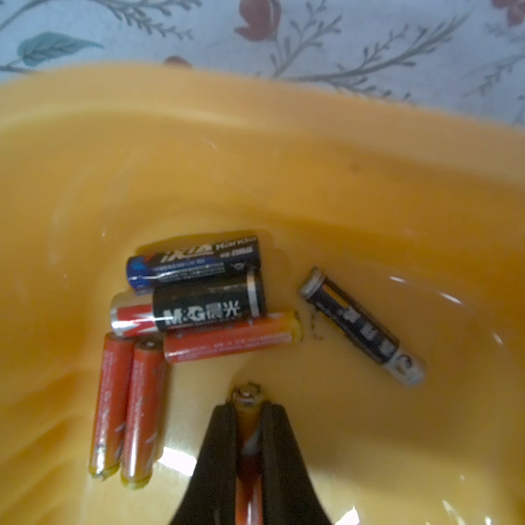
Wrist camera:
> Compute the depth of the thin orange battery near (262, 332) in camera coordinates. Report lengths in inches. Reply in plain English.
The thin orange battery near (262, 332) sits 3.5in from the camera.
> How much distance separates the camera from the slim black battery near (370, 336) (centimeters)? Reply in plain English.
The camera sees the slim black battery near (370, 336) at a depth of 8.8cm.
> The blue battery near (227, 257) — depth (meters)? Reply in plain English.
Relative to the camera, the blue battery near (227, 257) sits at a depth of 0.089m.
